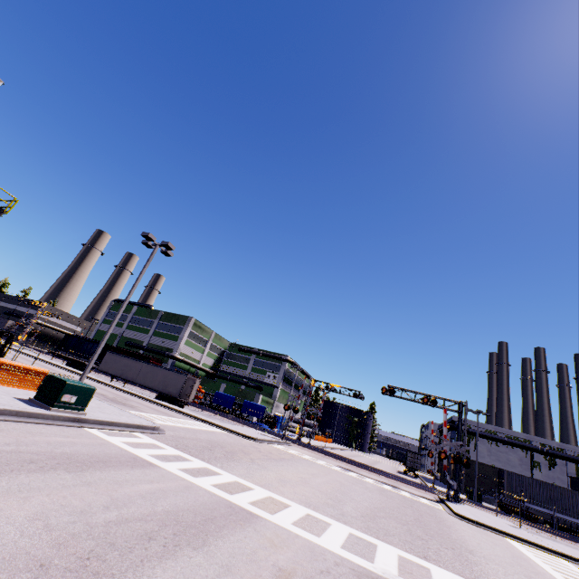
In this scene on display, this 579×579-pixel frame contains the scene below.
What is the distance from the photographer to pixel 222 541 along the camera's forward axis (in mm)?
5777

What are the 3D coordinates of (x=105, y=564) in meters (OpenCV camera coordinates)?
(-2.57, 3.85, 4.04)

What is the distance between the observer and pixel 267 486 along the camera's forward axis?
11.3 metres

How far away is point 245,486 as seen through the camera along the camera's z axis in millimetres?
10281

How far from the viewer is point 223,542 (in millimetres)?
5766

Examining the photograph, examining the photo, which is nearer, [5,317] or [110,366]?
[110,366]

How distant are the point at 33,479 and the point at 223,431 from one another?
2131 cm

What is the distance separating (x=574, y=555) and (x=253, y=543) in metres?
23.1

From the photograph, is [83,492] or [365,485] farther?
[365,485]

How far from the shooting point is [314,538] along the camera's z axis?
7484mm

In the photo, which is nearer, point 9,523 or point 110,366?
point 9,523

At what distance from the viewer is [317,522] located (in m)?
8.88

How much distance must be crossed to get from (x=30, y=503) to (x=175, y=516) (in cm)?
266

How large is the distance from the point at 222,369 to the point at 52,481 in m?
66.0

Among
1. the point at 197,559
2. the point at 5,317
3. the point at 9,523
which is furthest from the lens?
the point at 5,317

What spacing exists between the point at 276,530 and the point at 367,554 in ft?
8.55

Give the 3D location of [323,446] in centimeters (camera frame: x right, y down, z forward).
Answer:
(569, 2631, 4853)

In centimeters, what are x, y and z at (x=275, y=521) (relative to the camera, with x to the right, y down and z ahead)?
(-38, 626, 781)

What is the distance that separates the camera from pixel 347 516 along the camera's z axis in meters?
10.7

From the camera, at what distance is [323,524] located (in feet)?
29.1

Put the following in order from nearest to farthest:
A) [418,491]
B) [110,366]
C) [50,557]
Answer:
[50,557], [418,491], [110,366]

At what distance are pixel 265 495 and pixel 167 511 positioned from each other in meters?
4.66

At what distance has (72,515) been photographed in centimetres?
500
